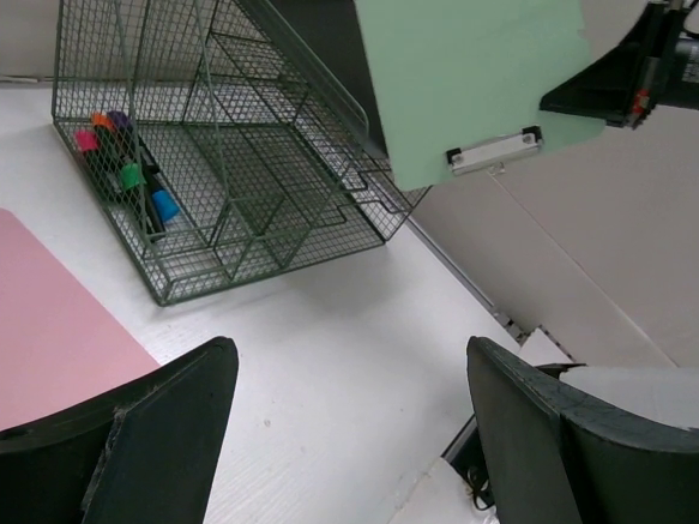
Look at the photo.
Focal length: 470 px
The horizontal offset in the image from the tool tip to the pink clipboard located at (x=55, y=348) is 0.282 m left.
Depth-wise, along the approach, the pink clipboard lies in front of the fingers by 0.150 m.
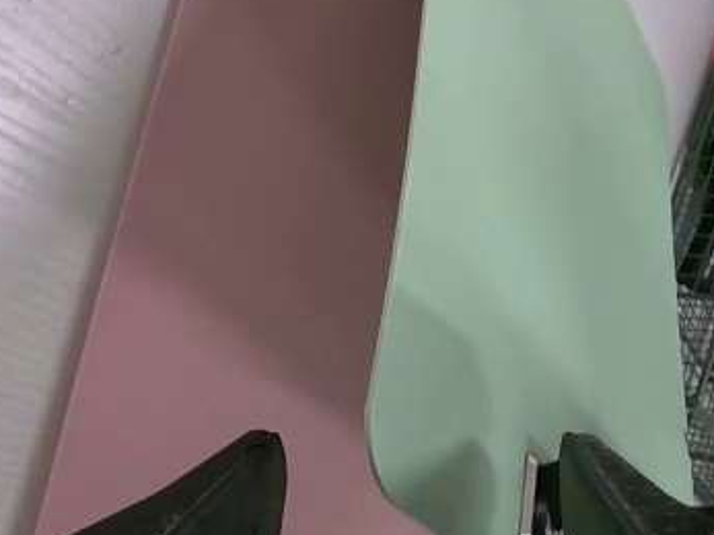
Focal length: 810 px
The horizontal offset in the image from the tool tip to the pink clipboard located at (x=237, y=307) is 0.055 m left.
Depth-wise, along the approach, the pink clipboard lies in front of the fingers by 0.074 m.
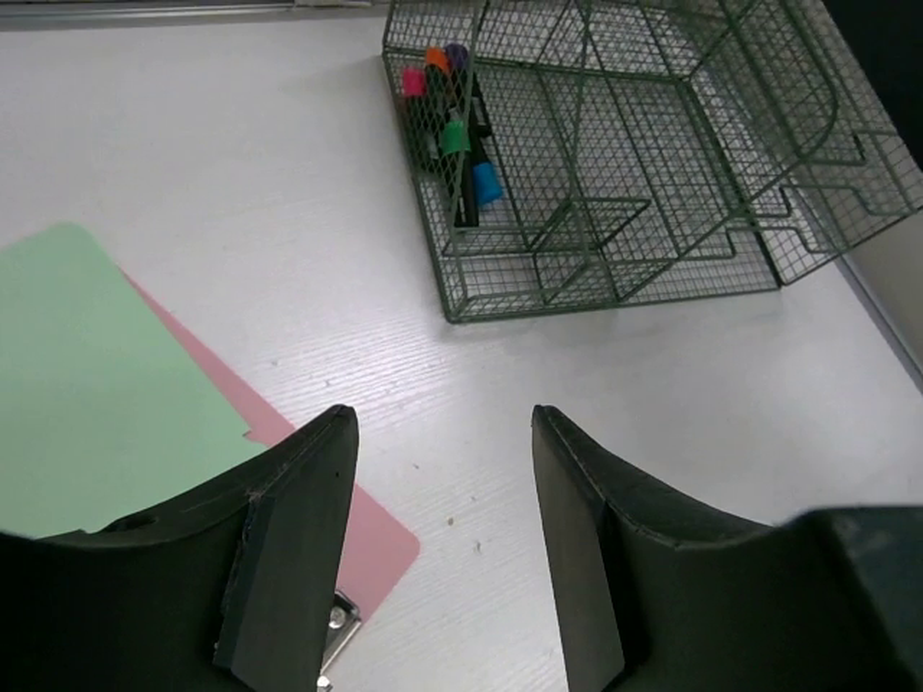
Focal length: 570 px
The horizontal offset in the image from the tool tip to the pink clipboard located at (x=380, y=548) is 0.052 m left.
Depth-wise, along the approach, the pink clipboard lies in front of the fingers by 0.057 m.
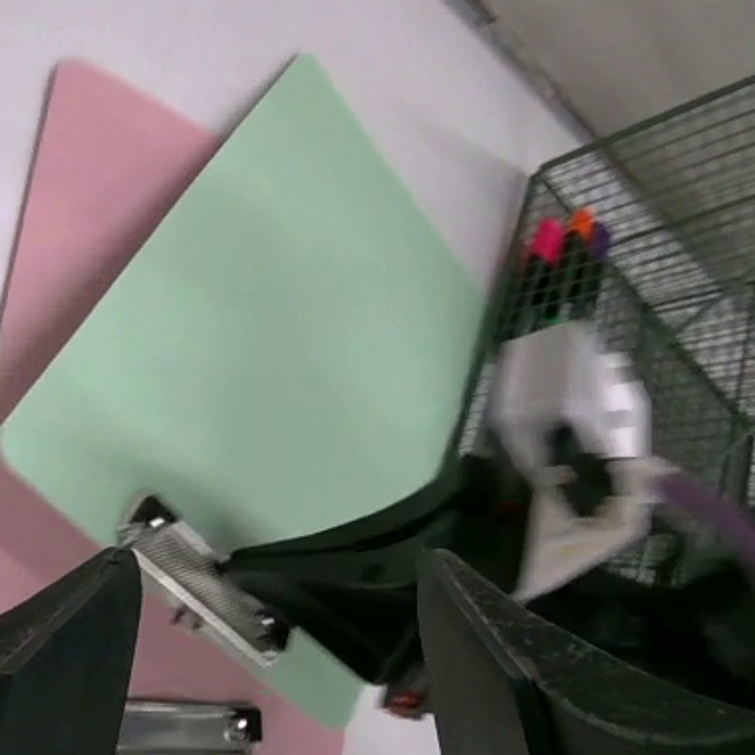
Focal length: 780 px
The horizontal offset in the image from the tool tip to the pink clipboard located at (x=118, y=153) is 0.081 m left.
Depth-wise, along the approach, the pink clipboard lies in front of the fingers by 0.262 m.
